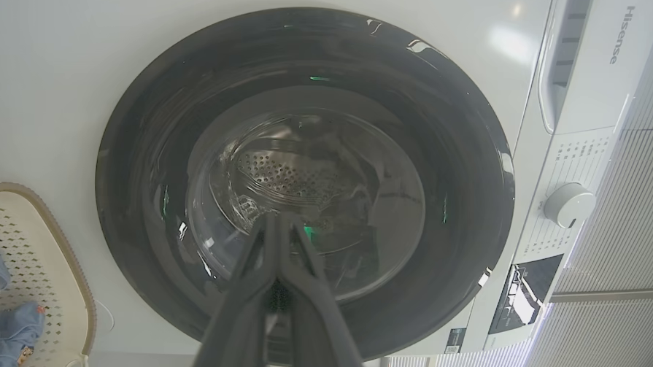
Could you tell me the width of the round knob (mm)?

54

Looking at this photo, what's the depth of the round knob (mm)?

420

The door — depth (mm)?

385

